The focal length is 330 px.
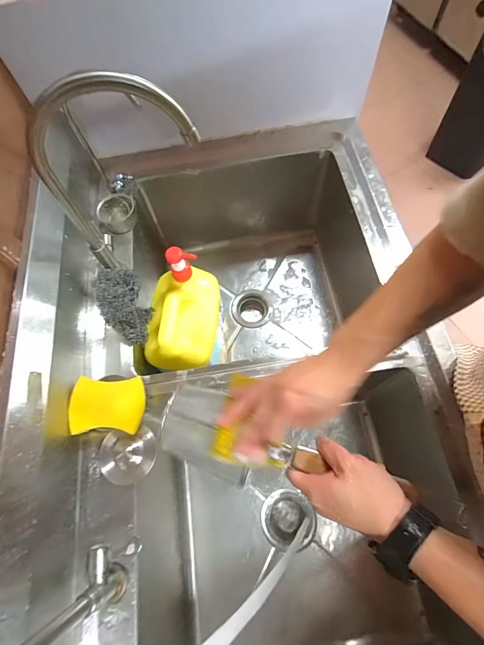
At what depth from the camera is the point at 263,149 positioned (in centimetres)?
73.0

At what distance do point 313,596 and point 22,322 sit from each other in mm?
727

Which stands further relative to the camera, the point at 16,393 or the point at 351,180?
the point at 351,180

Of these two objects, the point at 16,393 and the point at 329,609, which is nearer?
the point at 16,393

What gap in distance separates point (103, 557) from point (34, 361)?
265 millimetres

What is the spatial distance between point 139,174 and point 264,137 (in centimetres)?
29.5

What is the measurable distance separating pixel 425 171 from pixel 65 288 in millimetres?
1877

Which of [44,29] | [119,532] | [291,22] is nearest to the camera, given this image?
[119,532]

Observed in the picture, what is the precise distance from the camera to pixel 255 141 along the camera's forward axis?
73.5cm

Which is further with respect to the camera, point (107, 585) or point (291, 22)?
point (291, 22)

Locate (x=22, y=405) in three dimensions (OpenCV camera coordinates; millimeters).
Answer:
(-275, 104, 408)

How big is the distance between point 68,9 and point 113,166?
253 millimetres

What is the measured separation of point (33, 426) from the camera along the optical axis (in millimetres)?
412

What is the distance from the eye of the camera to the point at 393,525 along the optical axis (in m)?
0.30

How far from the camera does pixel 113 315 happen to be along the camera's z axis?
0.56 metres

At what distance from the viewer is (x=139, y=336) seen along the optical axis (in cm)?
56.3

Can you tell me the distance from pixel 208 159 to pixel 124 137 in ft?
0.61

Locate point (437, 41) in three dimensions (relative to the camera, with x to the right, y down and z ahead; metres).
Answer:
(1.166, -1.678, 1.950)

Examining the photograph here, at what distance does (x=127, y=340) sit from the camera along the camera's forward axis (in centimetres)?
55.7

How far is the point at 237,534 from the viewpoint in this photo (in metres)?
0.69

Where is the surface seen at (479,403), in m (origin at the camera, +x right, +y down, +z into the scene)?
(0.304, 0.103, 0.417)

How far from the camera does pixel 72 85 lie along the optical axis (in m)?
0.35

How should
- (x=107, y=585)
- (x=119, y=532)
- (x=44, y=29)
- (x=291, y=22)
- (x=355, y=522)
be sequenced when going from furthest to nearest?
(x=291, y=22) > (x=44, y=29) > (x=119, y=532) > (x=107, y=585) > (x=355, y=522)
